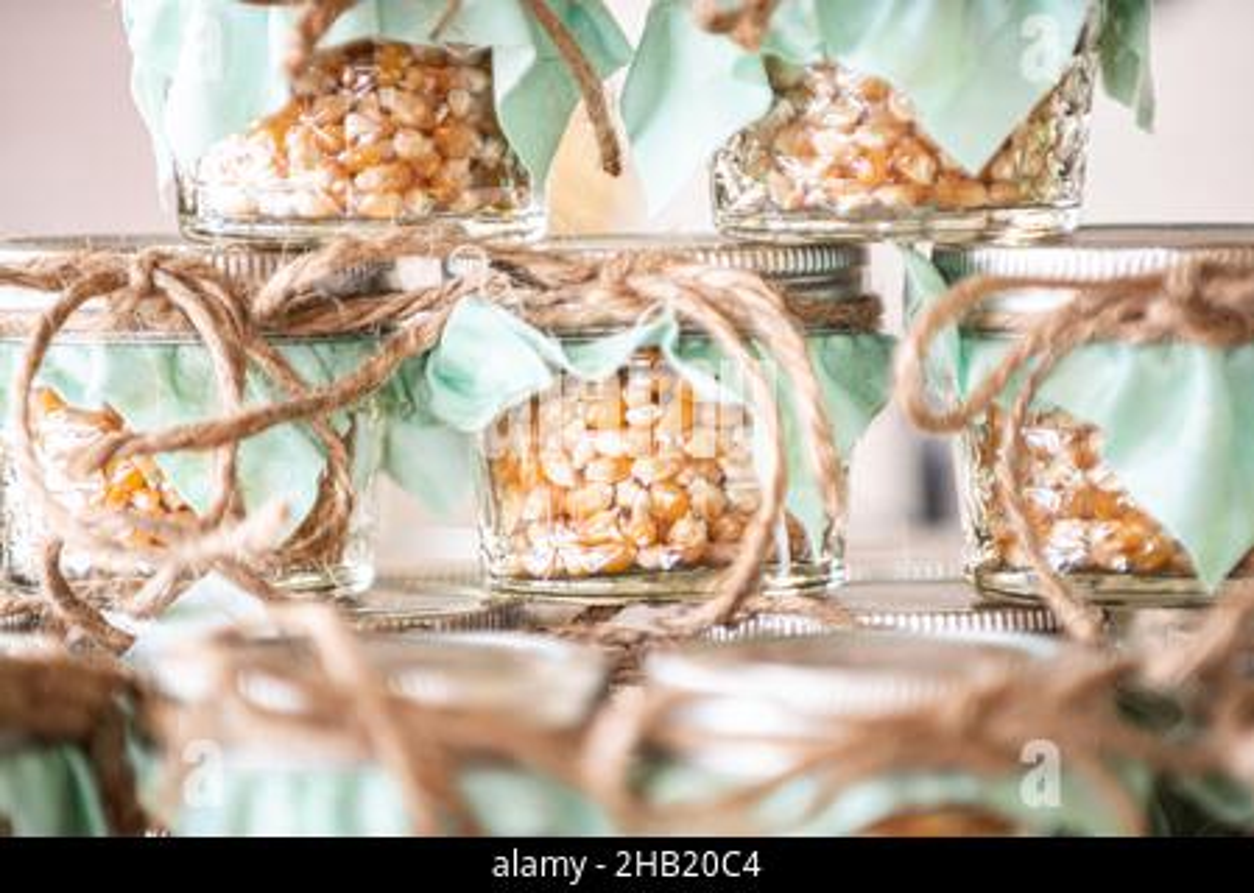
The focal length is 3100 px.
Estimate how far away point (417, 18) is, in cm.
58.6
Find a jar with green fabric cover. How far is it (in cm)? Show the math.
Position in the image: (836, 743)
Edge pixels: (646, 732), (1115, 810)
Size in pixels = sqrt((1115 - 646)**2 + (810 - 732)**2) = 475 px
Physical size ~ 7.3 cm
Depth = focal length * physical size / size in pixels = 3100 * 7.3 / 475 = 47.6 cm
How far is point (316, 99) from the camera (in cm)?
59.3
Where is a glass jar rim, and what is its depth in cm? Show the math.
Position in the image: (420, 673)
Edge pixels: (146, 668), (604, 679)
Size in pixels = sqrt((604 - 146)**2 + (679 - 668)**2) = 458 px
Physical size ~ 7.3 cm
Depth = focal length * physical size / size in pixels = 3100 * 7.3 / 458 = 49.4 cm
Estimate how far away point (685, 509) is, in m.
0.584
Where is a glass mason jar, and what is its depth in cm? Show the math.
Position in the image: (336, 752)
Edge pixels: (152, 740), (587, 718)
Size in pixels = sqrt((587 - 152)**2 + (740 - 718)**2) = 436 px
Physical size ~ 6.7 cm
Depth = focal length * physical size / size in pixels = 3100 * 6.7 / 436 = 47.6 cm
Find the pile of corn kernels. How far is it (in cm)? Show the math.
Position in the image: (892, 152)
Edge pixels: (719, 157), (1082, 152)
Size in pixels = sqrt((1082 - 719)**2 + (157 - 152)**2) = 363 px
Physical size ~ 7.1 cm
Depth = focal length * physical size / size in pixels = 3100 * 7.1 / 363 = 60.6 cm
